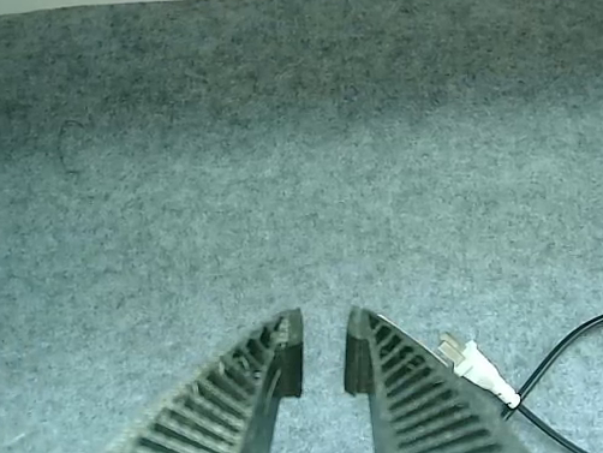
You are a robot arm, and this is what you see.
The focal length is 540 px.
pixel (143, 72) distance from viewpoint - 0.353 m
range pixel (556, 130) to pixel (326, 162) - 0.151 m
pixel (180, 39) camera depth - 0.359 m
pixel (326, 162) camera range - 0.334 m
est. distance pixel (148, 178) to pixel (60, 119) - 0.067 m
pixel (601, 88) depth from viewpoint - 0.348 m
